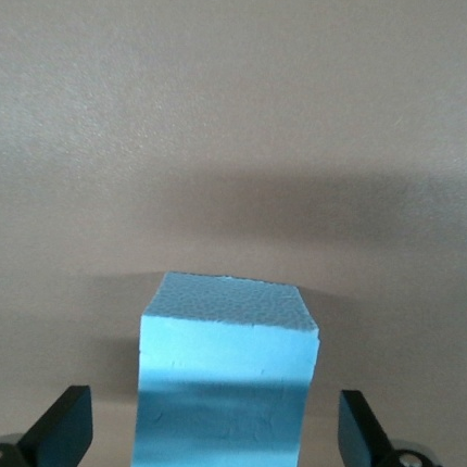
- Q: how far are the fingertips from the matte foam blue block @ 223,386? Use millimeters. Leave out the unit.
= 33
